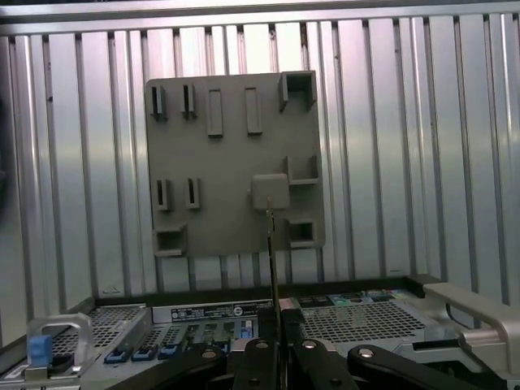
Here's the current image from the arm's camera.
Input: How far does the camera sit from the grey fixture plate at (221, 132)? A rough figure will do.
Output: 38 cm.
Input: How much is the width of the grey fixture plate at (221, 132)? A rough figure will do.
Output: 20 cm.
